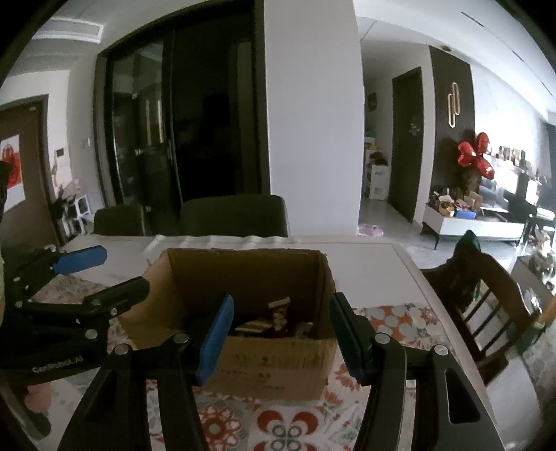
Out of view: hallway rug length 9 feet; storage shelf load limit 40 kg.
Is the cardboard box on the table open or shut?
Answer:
The cardboard box on the table is open.
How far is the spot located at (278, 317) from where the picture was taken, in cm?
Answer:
29.6 centimeters
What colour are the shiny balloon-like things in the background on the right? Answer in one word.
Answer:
Red
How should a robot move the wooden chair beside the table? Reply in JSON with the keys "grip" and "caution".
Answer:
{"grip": "hold the top of the backrest firmly", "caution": "move it slowly so that it doesn't tip or knock the table"}
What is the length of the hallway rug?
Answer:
The hallway rug is 9 feet long.
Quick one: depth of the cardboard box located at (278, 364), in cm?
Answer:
16.5 centimeters
